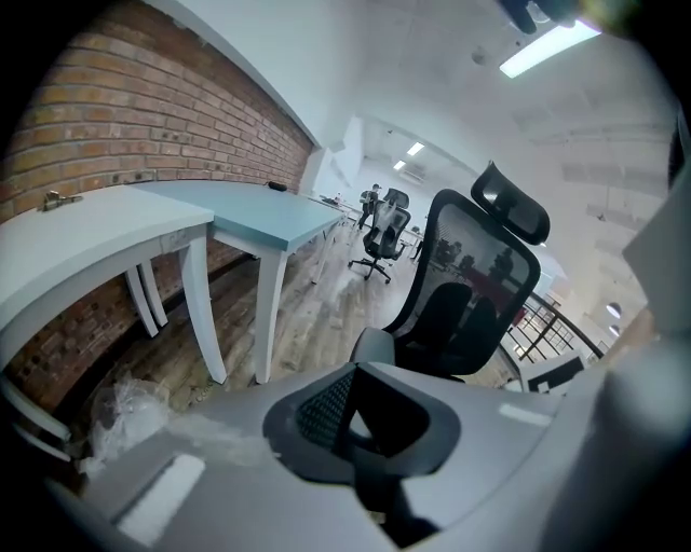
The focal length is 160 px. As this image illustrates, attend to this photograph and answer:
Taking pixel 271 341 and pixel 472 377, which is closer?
pixel 271 341

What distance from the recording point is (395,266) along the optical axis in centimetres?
343.8

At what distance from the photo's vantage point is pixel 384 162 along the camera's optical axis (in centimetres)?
432.7

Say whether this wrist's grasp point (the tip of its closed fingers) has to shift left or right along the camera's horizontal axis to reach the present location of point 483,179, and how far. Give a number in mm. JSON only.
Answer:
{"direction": "right", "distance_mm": 377}

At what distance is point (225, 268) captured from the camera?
119.2 cm

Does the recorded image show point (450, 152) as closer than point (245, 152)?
No

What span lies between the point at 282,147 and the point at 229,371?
1.870m

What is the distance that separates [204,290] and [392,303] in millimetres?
1847

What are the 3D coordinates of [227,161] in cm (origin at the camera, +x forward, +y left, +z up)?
(76.2, 81.3, 79.4)

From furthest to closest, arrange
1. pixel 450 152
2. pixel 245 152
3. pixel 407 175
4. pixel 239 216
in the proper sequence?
pixel 407 175 > pixel 450 152 > pixel 245 152 > pixel 239 216

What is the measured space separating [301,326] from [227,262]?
2.854 ft

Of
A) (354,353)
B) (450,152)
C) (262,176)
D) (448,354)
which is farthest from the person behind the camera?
(450,152)

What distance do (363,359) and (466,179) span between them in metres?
5.775

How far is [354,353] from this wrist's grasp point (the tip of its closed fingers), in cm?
19.6

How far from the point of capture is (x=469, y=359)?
1.657 feet

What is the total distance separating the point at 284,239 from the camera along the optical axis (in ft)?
1.051

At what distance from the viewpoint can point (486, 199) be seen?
396 millimetres

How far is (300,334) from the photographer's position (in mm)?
1055

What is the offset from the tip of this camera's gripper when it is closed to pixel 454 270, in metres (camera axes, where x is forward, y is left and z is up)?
(0.338, -0.300, 0.091)

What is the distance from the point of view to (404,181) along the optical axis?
4.539 meters

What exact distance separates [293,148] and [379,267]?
6.374 feet

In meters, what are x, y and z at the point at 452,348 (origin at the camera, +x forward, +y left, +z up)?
(0.501, -0.355, -0.234)

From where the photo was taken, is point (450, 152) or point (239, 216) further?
point (450, 152)

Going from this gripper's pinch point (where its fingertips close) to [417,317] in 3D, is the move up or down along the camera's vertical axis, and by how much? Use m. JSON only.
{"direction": "down", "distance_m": 0.054}

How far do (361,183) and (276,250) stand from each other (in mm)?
5330

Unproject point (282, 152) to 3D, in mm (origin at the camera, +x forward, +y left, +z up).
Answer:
(1295, 693, 1295)

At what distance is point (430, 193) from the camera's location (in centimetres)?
458.1
